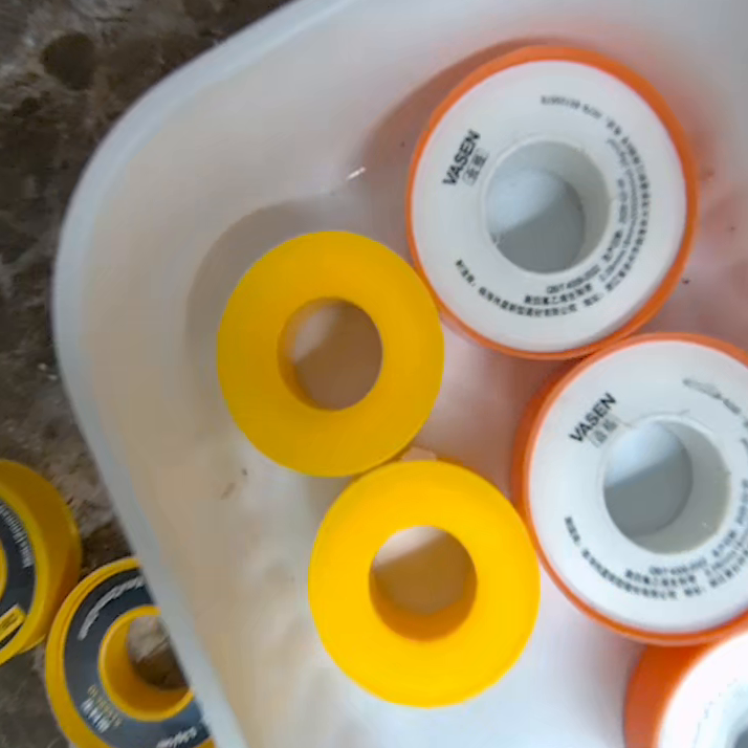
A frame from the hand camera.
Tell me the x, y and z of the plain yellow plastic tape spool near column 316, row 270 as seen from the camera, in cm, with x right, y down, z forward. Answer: -0.9, -2.8, 17.7
